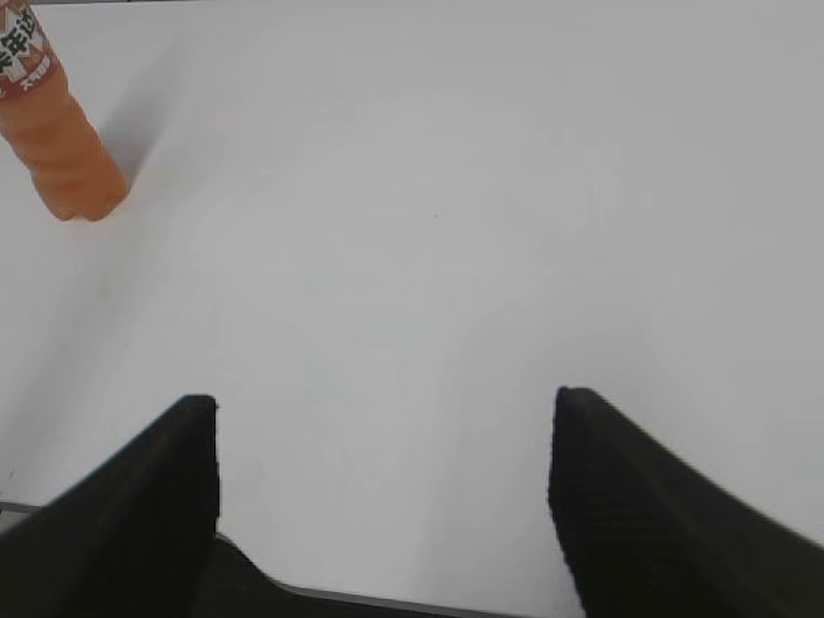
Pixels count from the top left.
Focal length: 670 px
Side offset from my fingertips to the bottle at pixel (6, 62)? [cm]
left: 17.8
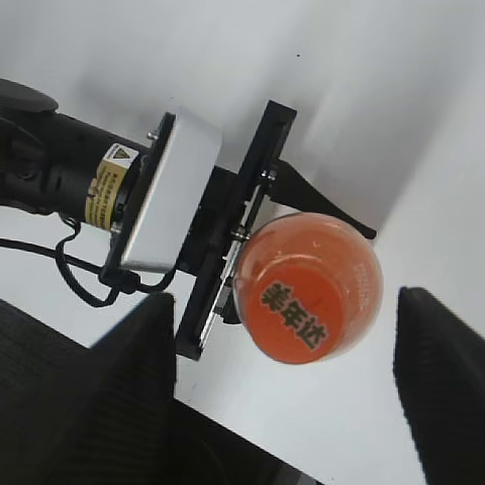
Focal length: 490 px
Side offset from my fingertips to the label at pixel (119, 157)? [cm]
left: 8.9
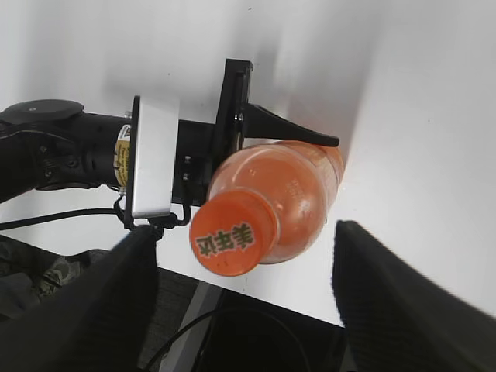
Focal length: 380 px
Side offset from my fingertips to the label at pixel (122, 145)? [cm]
left: 8.8
